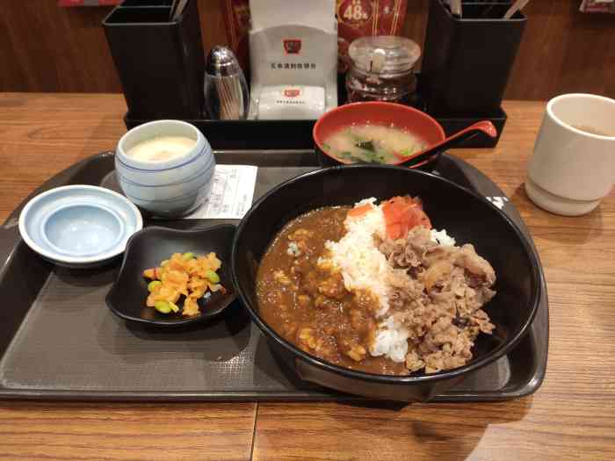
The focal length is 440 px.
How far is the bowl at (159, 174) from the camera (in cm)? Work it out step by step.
Opposite edges: (114, 164), (215, 164)
Physical size ≈ 9.6 cm
Apparent size = 215 - 114 = 101 px
Distance from the camera = focal length * physical size / apparent size = 440 * 9.6 / 101 = 41.8 cm
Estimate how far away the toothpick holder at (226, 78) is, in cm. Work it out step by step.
Opposite edges: (225, 46), (225, 120)
Physical size ≈ 8.4 cm
Apparent size = 120 - 46 = 74 px
Distance from the camera = focal length * physical size / apparent size = 440 * 8.4 / 74 = 49.9 cm
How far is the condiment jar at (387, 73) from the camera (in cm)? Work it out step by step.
Opposite edges: (347, 54), (421, 54)
Physical size ≈ 8.6 cm
Apparent size = 421 - 347 = 74 px
Distance from the camera = focal length * physical size / apparent size = 440 * 8.6 / 74 = 51.1 cm
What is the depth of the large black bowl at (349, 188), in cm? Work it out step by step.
Opposite edges: (234, 281), (544, 281)
Physical size ≈ 21.4 cm
Apparent size = 544 - 234 = 310 px
Distance from the camera = focal length * physical size / apparent size = 440 * 21.4 / 310 = 30.4 cm
